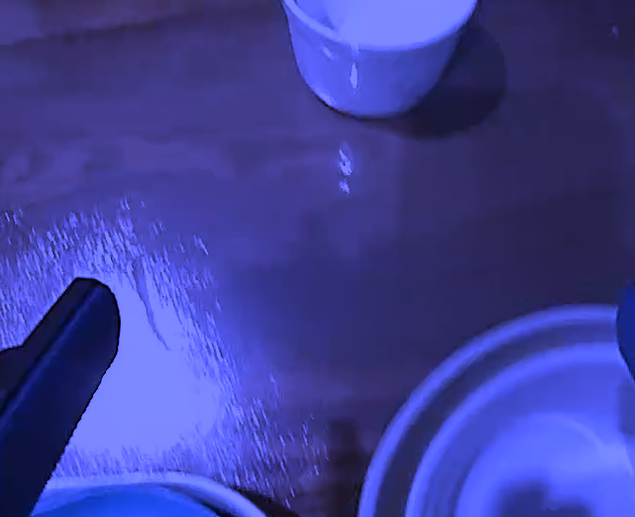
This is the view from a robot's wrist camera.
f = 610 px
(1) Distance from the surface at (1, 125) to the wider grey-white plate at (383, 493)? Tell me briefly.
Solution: That's roughly 251 millimetres.
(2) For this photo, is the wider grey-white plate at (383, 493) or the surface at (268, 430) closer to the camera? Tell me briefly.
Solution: The wider grey-white plate at (383, 493).
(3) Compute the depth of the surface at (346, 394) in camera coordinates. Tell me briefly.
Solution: About 236 millimetres from the camera.
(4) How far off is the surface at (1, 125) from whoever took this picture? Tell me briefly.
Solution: Around 279 millimetres.
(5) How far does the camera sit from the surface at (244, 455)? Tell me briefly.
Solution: I'd say 228 millimetres.
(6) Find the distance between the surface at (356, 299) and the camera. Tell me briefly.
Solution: 248 millimetres or so.
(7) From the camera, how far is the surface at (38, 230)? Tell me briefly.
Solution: Approximately 260 millimetres.
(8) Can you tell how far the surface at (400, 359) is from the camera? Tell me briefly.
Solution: Depth: 240 millimetres.
